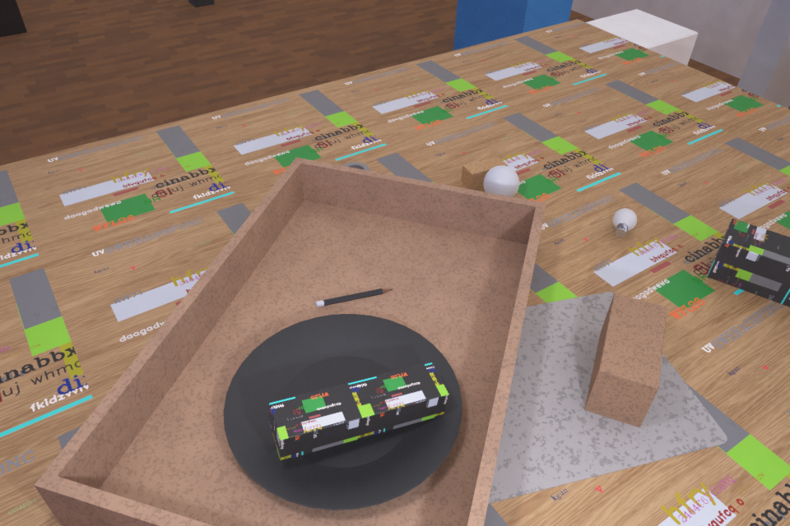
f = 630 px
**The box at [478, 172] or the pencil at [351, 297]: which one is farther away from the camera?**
In this photo, of the box at [478, 172] and the pencil at [351, 297], the more distant one is the box.

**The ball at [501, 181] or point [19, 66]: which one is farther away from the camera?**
In this photo, of the ball at [501, 181] and point [19, 66], the more distant one is point [19, 66].

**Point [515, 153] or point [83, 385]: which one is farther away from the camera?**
In this photo, of point [515, 153] and point [83, 385], the more distant one is point [515, 153].

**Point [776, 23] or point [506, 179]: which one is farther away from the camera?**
In this photo, of point [776, 23] and point [506, 179], the more distant one is point [776, 23].

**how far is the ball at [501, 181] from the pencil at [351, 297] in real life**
Straight-line distance, the pencil at [351, 297] to the ball at [501, 181]: 13.2 in.

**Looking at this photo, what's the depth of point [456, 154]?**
The depth of point [456, 154] is 46.3 in.

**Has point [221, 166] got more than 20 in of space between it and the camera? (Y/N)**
Y

